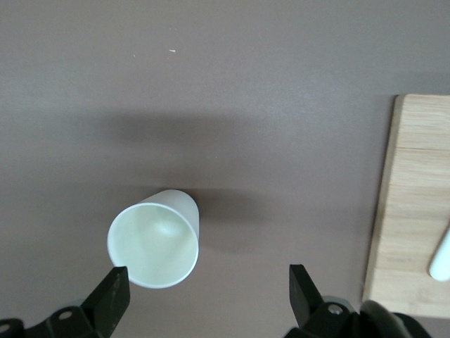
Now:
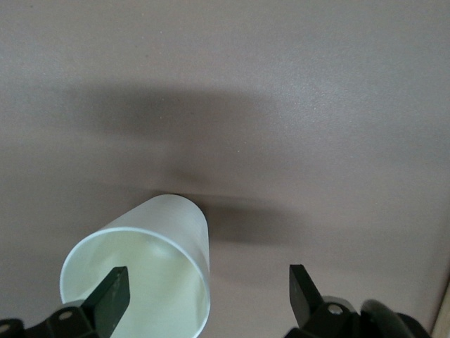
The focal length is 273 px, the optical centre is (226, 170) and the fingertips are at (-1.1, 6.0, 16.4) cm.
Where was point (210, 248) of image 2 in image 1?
[202, 227]
